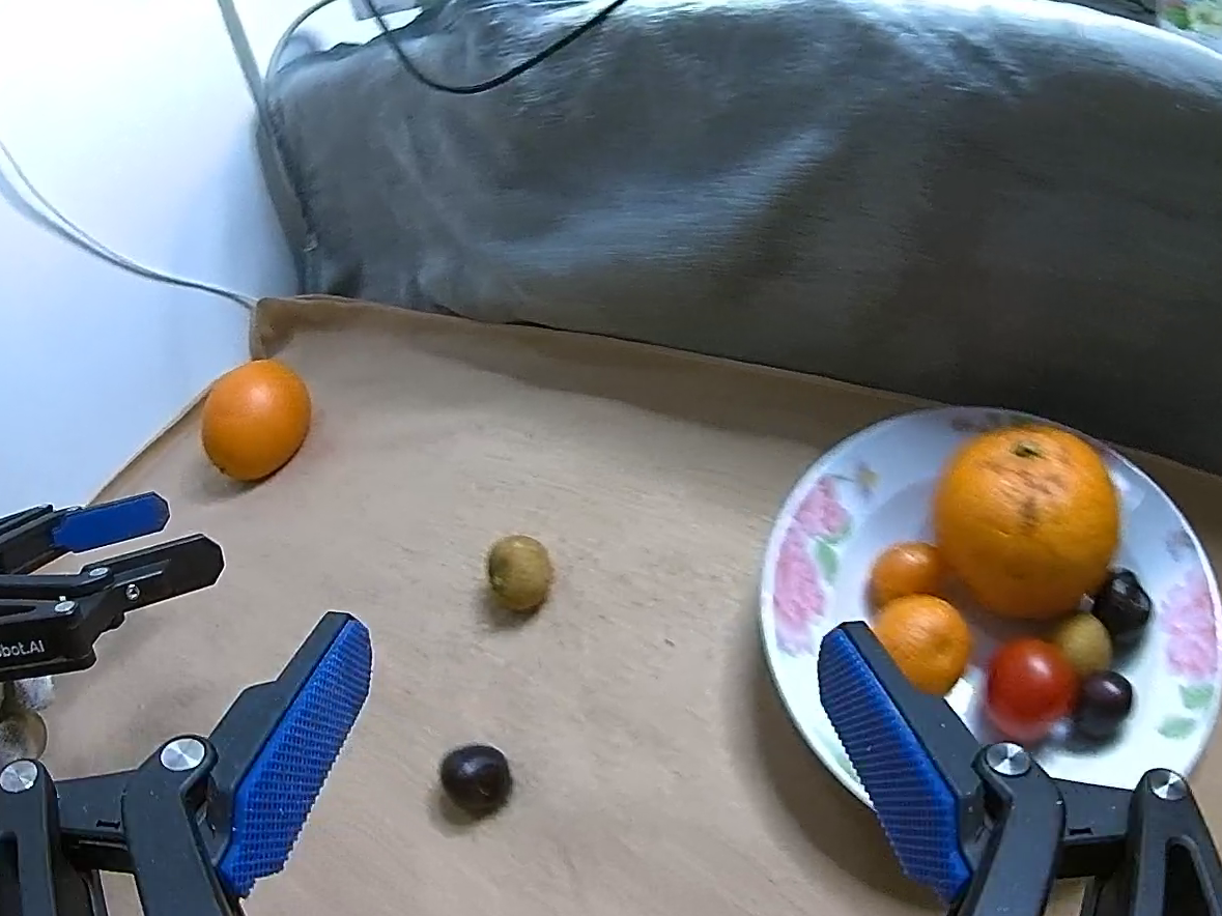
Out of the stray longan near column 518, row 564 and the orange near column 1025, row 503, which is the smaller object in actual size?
the stray longan
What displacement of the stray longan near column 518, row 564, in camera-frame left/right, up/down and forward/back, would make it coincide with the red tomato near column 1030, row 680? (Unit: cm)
right 16.0 centimeters, then down 2.7 centimeters, then back 8.8 centimeters
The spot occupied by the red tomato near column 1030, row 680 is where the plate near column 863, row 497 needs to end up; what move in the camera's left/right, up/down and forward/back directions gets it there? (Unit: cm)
right 2.9 centimeters, then down 5.2 centimeters, then back 7.7 centimeters
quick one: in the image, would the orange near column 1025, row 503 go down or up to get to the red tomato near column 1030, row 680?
down
